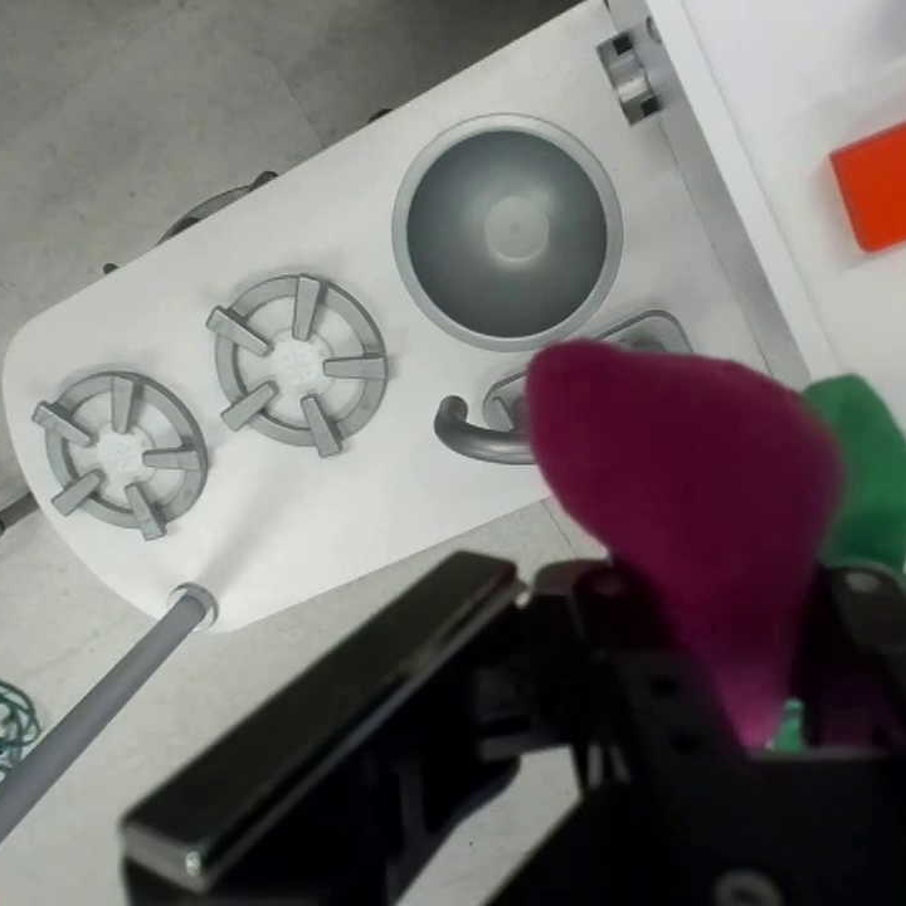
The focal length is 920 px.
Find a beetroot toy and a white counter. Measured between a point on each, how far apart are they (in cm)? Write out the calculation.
Beetroot toy: pixel (686, 467), depth ≈ 14.8 cm
White counter: pixel (365, 508), depth ≈ 73.5 cm
Gap across the image ≈ 16.0 cm
Depth gap = 73.5 − 14.8 = 58.7 cm
Total distance = √(gap across the image² + depth gap²) = √(16.0² + 58.7²) = 60.8 cm
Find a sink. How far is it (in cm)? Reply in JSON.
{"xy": [512, 234], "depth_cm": 68.4}
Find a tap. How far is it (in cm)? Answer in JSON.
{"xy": [487, 442], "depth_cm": 53.8}
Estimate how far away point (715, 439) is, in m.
0.149
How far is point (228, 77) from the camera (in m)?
1.067
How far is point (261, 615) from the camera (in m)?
0.788
